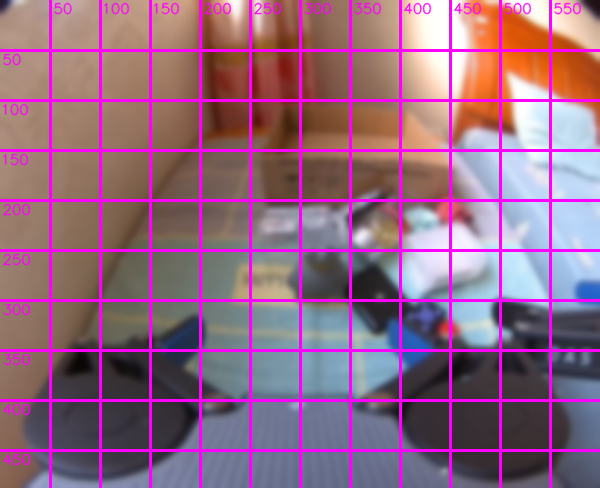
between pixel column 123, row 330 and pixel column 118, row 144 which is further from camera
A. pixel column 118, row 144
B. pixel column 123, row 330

A. pixel column 118, row 144

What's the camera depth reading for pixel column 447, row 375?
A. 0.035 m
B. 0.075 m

B. 0.075 m

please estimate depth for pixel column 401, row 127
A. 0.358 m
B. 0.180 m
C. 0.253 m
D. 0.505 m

D. 0.505 m

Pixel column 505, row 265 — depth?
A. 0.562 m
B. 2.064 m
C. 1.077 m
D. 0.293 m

D. 0.293 m

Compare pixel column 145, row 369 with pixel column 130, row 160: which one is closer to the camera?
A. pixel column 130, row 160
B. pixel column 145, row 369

B. pixel column 145, row 369

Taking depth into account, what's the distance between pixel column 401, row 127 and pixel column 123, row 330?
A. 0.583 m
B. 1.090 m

A. 0.583 m

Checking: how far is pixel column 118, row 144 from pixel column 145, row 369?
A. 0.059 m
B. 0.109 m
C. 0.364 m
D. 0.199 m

C. 0.364 m

